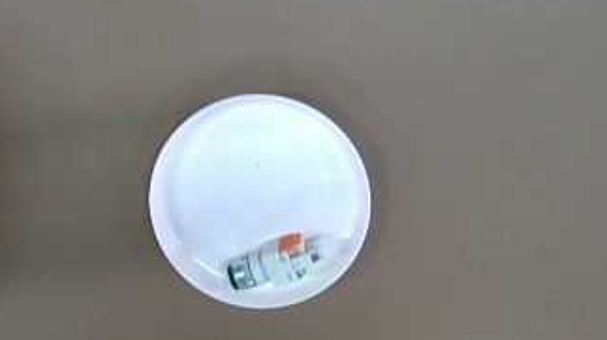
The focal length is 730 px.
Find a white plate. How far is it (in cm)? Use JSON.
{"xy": [258, 168], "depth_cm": 61.2}
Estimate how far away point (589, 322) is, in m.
0.632
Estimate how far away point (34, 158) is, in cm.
62.5
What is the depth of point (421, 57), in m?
0.591
